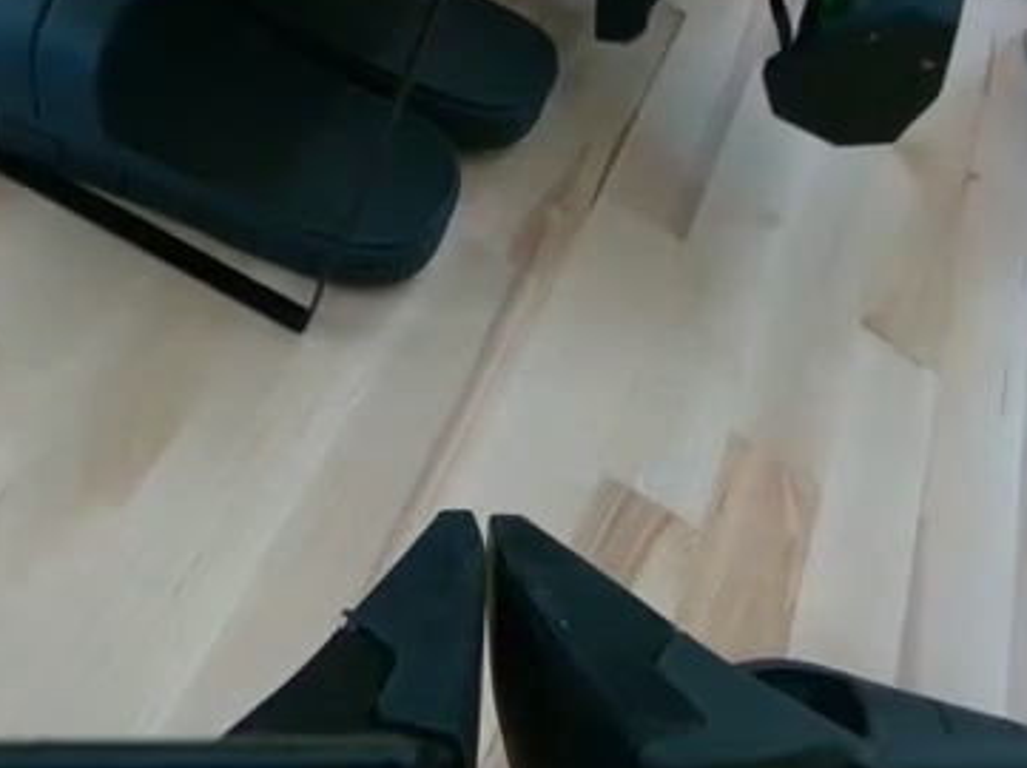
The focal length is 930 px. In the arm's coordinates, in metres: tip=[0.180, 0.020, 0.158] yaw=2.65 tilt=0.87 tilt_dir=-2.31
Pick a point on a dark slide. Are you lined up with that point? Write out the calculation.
Dark slide: at (41, 1)
Spot straight below the gripper: (261, 744)
Error right in the picture: about -0.092 m
Error up in the picture: about 0.206 m
Picture right, in the arm's axes = (cos(yaw), sin(yaw)) = (cos(2.65), sin(2.65)) = (-0.882, 0.472)
Picture up, in the arm's axes = (-sin(yaw), cos(yaw)) = (-0.472, -0.882)
Move = error right * picture right + error up * picture up = -0.092 * (-0.882, 0.472) + 0.206 * (-0.472, -0.882) = (-0.016, -0.225) m
Target = tip + move = (0.180, 0.020) + (-0.016, -0.225) = (0.164, -0.205) m
Distance to move = sqrt((-0.016)^2 + (-0.225)^2) = 0.226 m
Lined up (within 0.02 m)? 0.226 >= 0.02, so no
